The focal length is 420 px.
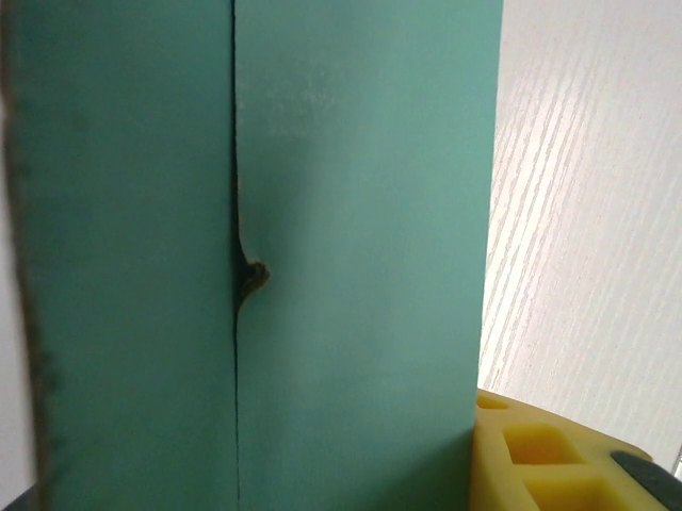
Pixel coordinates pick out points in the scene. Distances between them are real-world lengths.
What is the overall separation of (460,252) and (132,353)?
0.171 ft

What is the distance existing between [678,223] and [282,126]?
6.82 inches

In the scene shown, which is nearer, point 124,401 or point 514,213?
point 124,401

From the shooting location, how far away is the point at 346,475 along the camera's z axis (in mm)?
68

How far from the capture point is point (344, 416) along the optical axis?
67 mm

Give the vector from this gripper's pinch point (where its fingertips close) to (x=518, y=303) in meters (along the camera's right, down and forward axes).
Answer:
(0.069, -0.016, 0.071)

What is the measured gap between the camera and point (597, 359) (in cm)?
16.6

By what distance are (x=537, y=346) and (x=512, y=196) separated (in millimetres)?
60

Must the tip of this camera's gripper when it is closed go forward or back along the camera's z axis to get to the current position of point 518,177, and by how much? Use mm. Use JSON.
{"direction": "forward", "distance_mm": 66}

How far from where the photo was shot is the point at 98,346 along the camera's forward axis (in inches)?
2.33

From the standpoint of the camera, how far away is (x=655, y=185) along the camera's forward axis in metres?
0.16

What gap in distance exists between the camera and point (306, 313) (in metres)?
0.07

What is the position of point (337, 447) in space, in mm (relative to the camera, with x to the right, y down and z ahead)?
(0, 31, 68)

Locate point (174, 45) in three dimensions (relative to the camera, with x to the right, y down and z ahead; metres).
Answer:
(-0.022, -0.029, 0.057)

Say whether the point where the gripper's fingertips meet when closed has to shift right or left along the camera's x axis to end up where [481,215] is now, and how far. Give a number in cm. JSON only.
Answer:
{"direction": "right", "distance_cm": 2.2}

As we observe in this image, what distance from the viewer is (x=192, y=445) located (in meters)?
0.06

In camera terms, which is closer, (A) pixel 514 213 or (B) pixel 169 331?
(B) pixel 169 331

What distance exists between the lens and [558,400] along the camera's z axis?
0.17 metres

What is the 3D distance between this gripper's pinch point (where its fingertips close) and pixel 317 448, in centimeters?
2.5

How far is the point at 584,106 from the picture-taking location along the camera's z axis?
6.19 inches

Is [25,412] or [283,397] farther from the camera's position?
[25,412]

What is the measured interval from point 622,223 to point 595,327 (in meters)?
0.04

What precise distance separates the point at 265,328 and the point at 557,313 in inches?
5.51

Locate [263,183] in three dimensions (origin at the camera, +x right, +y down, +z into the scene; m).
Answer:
(-0.011, -0.011, 0.062)
